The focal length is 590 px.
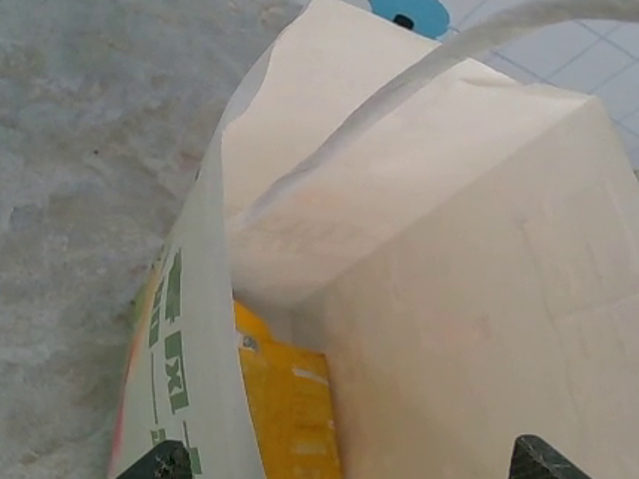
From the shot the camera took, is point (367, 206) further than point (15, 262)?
No

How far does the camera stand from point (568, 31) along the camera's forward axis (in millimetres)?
612

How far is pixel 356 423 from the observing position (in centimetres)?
33.2

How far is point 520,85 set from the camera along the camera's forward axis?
0.639 ft

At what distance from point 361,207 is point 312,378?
121mm

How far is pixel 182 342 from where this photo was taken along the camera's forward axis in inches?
5.41

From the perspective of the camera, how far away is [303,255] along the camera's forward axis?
1.061 ft

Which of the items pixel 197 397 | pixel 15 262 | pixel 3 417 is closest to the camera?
pixel 197 397

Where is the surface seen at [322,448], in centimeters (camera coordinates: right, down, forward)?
(0.2, 12.0, 33.0)

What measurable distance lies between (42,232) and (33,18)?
162 millimetres

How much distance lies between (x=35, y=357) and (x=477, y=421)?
24.2cm

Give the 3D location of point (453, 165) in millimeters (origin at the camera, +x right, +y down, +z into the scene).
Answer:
(56, -30, 242)

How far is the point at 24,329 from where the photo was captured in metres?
0.332

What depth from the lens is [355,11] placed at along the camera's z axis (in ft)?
0.517

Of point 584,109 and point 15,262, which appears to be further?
point 15,262

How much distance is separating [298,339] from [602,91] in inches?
20.40

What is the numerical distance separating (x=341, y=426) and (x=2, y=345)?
0.197 m

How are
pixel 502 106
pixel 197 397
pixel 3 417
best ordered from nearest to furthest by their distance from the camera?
1. pixel 197 397
2. pixel 502 106
3. pixel 3 417

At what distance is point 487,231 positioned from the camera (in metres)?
0.248

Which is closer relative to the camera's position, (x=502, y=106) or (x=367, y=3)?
(x=502, y=106)

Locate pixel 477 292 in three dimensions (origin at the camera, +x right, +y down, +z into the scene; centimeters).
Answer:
(7.0, 2.3, 25.5)

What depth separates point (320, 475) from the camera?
0.322m

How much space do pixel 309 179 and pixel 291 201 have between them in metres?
0.028
